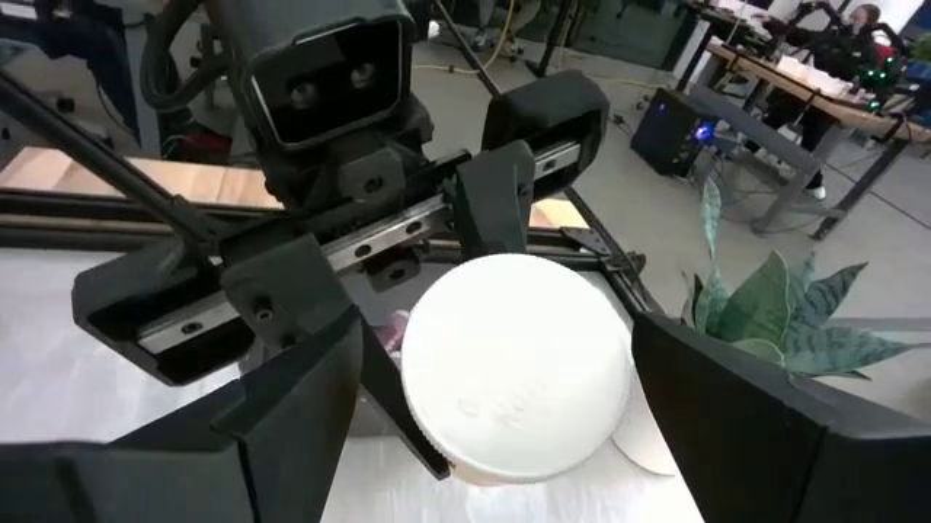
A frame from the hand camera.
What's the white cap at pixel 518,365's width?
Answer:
Approximately 0.044 meters.
